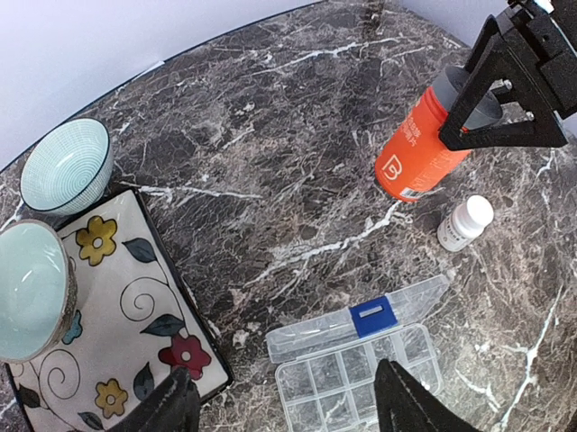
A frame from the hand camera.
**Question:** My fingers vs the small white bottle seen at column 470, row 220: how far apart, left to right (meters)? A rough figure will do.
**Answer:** About 0.16 m to the right.

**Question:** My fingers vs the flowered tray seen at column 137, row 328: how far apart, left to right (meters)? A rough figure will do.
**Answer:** About 0.12 m to the left.

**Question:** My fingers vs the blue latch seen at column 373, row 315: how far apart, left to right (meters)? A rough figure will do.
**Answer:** About 0.05 m to the right.

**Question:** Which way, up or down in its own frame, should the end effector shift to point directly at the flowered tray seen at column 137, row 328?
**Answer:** The gripper should go down.

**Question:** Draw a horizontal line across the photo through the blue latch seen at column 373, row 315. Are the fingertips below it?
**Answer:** Yes.

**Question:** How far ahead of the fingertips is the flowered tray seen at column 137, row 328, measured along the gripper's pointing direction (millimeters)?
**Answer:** It's 108 mm.

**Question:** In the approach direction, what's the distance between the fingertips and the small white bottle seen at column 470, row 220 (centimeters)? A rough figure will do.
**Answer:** Roughly 15 cm.

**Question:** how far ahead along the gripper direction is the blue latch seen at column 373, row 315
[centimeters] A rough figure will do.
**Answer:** 7 cm.

